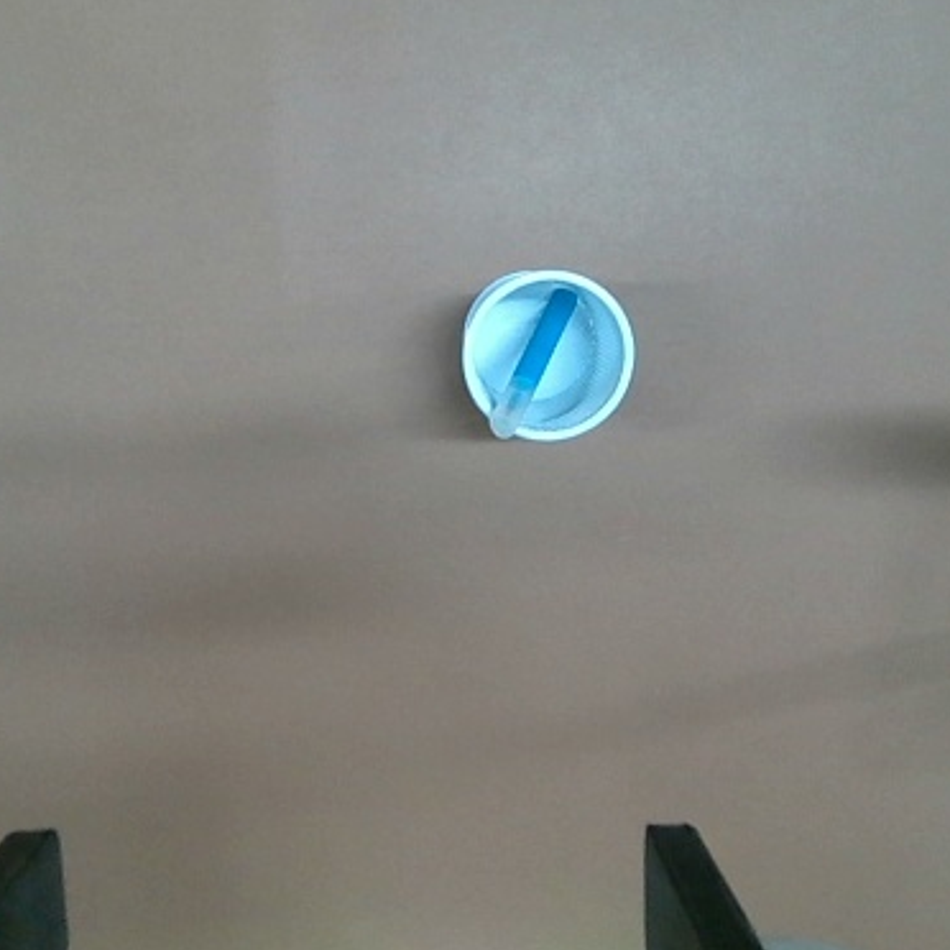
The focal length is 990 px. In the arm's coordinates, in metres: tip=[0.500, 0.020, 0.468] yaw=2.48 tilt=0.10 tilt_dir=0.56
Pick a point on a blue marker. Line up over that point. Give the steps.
Blue marker: pixel (506, 414)
Where the gripper would land: (419, 426)
Gap right in the picture ≈ 0.048 m
Gap up in the picture ≈ 0.020 m
Picture right, in the arm's axes = (cos(yaw), sin(yaw)) = (cos(2.48), sin(2.48)) = (-0.789, 0.614)
Picture up, in the arm's axes = (-sin(yaw), cos(yaw)) = (-0.614, -0.789)
Move = gap right × picture right + gap up × picture up = 0.048 × (-0.789, 0.614) + 0.020 × (-0.614, -0.789) = (-0.050, 0.014) m
New position = tip + move = (0.500, 0.020) + (-0.050, 0.014) = (0.450, 0.034) m
Distance to move = √((-0.050)² + 0.014²) = 0.052 m
Lined up already (within 0.02 m)? 0.052 ≥ 0.02, so no
